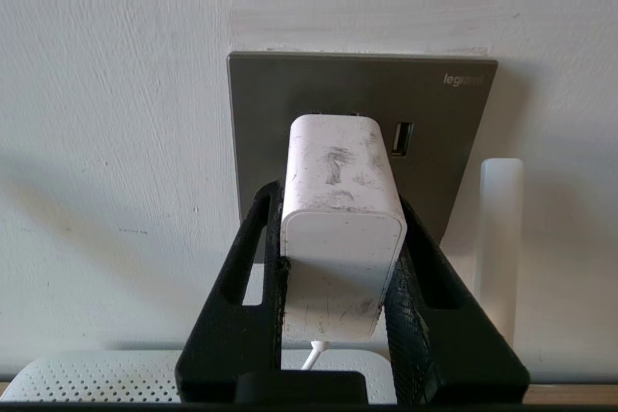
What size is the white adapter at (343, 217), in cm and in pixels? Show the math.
Real size ≈ 7.4 cm
Endpoints: (339, 340), (347, 115)
Apparent size = √((347 - 339)² + (340 - 115)²) = 225 px
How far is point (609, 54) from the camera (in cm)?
13.0
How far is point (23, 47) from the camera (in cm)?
12.9
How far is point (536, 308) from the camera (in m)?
0.207
